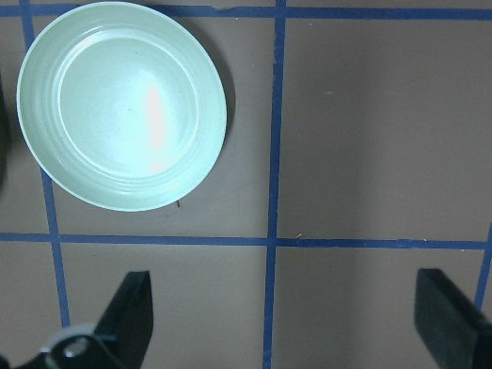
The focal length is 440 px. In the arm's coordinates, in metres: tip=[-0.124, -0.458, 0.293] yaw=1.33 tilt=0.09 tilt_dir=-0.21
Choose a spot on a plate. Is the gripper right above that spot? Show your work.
Plate: at (121, 95)
Spot straight below the gripper: (268, 125)
Error right in the picture ≈ -0.141 m
Error up in the picture ≈ 0.032 m
Picture right, in the arm's axes = (cos(yaw), sin(yaw)) = (cos(1.33), sin(1.33)) = (0.238, 0.971)
Picture up, in the arm's axes = (-sin(yaw), cos(yaw)) = (-0.971, 0.238)
Move = error right × picture right + error up × picture up = -0.141 × (0.238, 0.971) + 0.032 × (-0.971, 0.238) = (-0.065, -0.129) m
Goal = tip + move = (-0.124, -0.458) + (-0.065, -0.129) = (-0.189, -0.587) m
Distance to move = √((-0.065)² + (-0.129)²) = 0.144 m
Lined up (within 0.02 m)? 0.144 ≥ 0.02, so no
